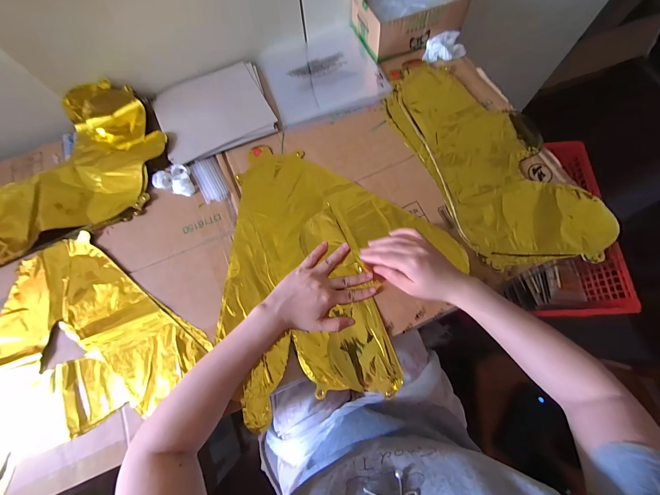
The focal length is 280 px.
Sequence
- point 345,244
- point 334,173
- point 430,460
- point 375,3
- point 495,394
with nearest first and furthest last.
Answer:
point 430,460 → point 345,244 → point 334,173 → point 375,3 → point 495,394

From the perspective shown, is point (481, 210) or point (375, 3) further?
point (375, 3)

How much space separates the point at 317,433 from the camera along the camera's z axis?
1.579 ft

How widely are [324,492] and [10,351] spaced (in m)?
0.50

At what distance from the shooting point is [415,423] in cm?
44.3

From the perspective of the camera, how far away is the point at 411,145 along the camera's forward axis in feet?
1.61

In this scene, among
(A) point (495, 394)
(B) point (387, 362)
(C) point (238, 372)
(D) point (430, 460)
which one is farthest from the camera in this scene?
(A) point (495, 394)

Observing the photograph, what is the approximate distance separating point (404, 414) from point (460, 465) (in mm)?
192

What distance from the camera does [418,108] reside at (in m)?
0.52

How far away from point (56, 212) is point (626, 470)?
0.79 meters

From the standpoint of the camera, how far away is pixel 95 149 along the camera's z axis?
21.14 inches

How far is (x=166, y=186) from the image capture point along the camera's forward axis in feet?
1.61

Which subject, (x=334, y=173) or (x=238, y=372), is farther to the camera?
(x=334, y=173)

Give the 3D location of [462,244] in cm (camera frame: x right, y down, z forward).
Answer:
(20.6, -0.4, 44.1)

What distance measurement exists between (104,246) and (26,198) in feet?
0.64

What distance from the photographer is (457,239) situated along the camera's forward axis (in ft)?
1.46

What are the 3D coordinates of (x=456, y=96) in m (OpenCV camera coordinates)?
(0.233, -0.278, 0.523)

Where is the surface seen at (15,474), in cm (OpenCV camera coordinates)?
(-42.6, 30.8, 38.6)

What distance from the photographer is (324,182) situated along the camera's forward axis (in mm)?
478

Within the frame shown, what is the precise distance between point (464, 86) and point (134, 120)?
620 mm

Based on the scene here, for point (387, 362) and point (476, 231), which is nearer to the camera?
point (387, 362)

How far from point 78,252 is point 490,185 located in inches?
26.34

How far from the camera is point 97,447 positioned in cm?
38.4
